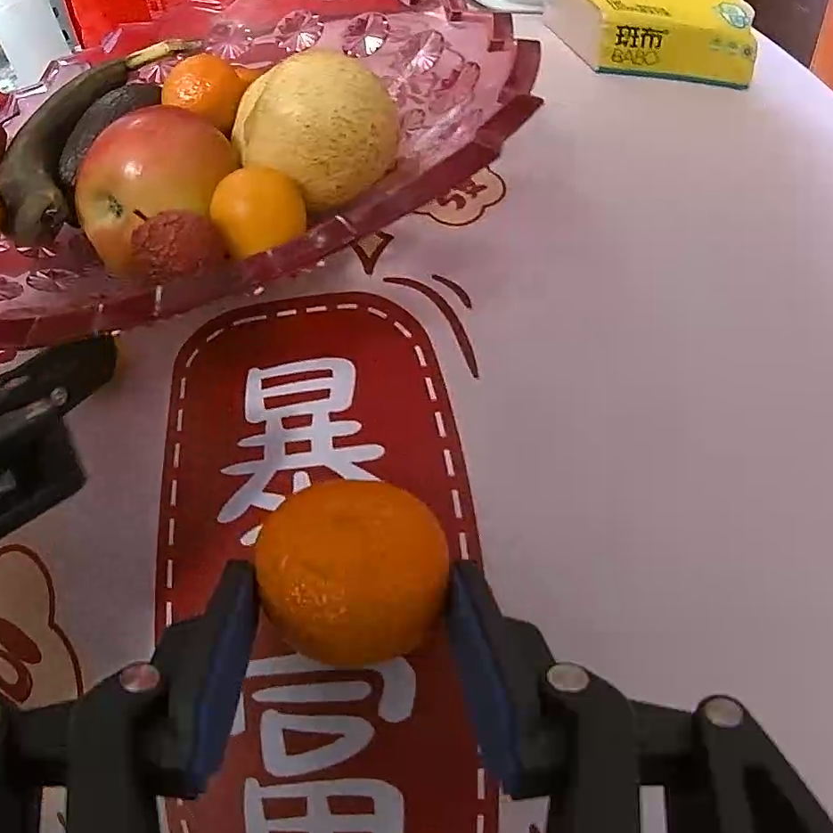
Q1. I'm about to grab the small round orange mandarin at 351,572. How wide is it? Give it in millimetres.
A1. 41

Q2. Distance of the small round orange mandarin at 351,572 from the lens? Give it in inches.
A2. 4.1

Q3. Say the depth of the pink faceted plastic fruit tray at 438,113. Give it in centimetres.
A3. 18.9

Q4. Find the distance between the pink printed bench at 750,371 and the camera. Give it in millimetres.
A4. 160

